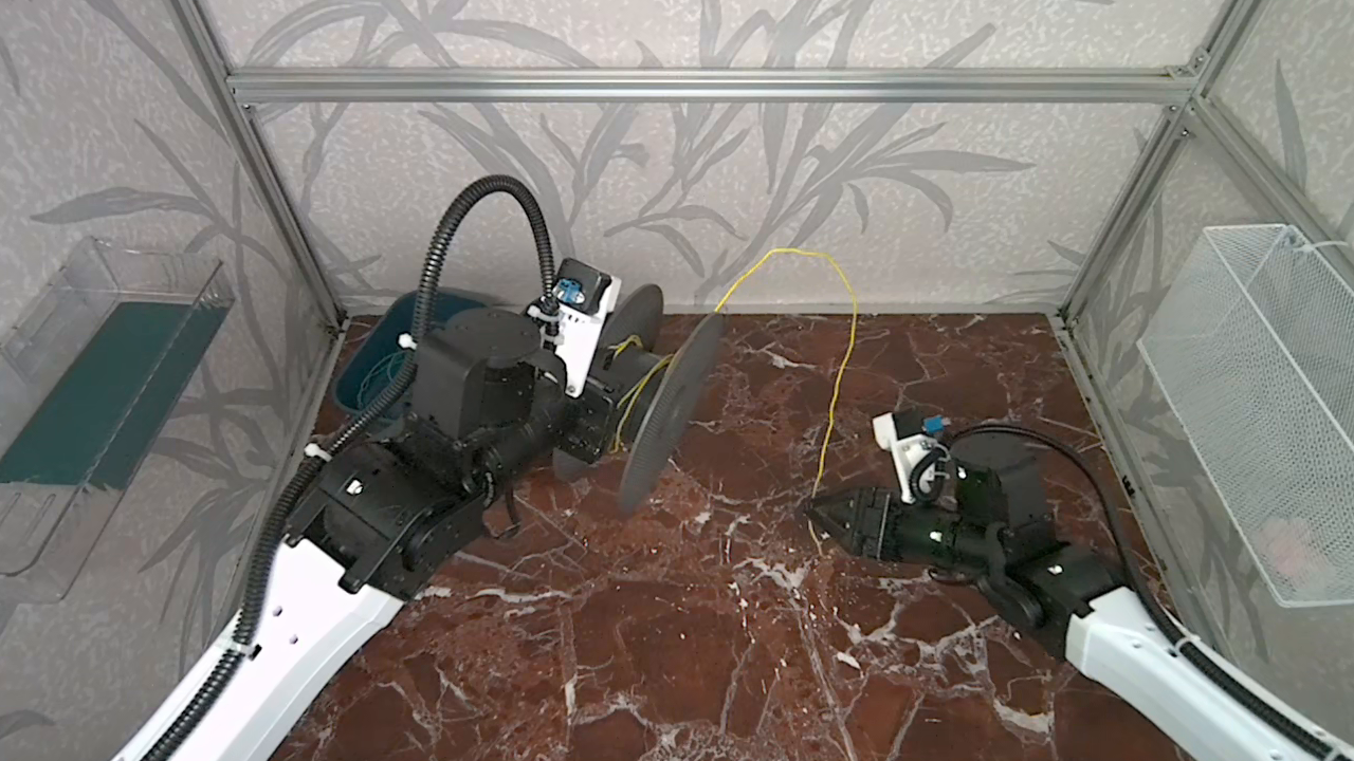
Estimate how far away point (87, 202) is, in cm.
76.6
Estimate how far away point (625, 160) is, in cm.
107.5
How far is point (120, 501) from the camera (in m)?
0.639
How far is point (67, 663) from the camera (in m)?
0.743
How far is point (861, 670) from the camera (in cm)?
88.1
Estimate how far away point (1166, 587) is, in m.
0.950
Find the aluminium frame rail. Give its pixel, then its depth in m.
(250, 90), 0.959 m
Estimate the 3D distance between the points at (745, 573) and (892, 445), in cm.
30.2
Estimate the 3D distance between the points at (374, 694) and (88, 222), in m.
0.570
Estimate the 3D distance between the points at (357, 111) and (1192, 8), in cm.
102.9
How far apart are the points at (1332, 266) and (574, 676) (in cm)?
88.2
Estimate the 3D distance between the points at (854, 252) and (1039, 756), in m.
0.712
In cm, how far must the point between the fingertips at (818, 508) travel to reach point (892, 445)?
10.8
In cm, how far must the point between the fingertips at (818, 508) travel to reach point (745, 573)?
19.9
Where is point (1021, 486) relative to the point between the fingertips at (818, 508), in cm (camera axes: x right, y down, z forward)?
12.3, -4.9, -19.0
